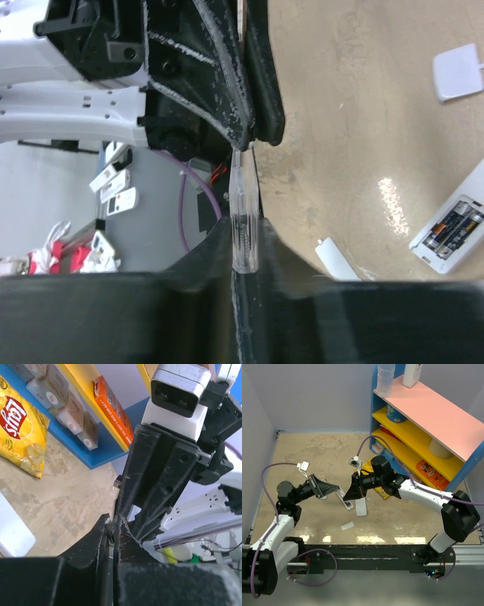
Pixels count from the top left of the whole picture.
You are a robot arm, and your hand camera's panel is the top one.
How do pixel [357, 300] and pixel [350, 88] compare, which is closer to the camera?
Pixel [357, 300] is closest.
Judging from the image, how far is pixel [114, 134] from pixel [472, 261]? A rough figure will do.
My estimate is 15 in.
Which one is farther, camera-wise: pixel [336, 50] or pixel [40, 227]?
Pixel [40, 227].
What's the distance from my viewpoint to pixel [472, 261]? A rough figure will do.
That's 9 in.
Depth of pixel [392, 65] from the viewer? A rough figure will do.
Estimated at 13 in.
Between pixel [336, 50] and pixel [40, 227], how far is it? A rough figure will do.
The distance is about 91 in.
